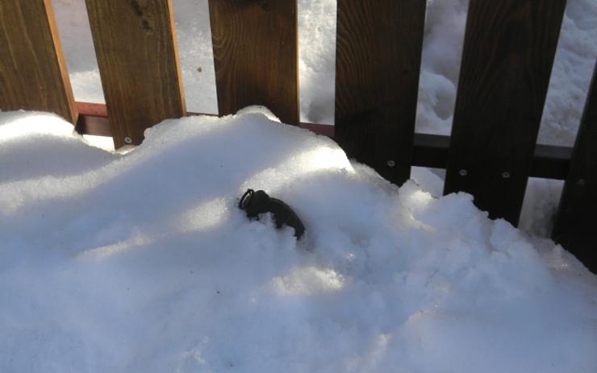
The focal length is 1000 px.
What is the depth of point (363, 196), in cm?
121.2
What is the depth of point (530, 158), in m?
1.307
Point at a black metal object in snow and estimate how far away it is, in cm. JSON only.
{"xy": [273, 207], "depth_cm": 116.4}
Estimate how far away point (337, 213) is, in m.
1.204
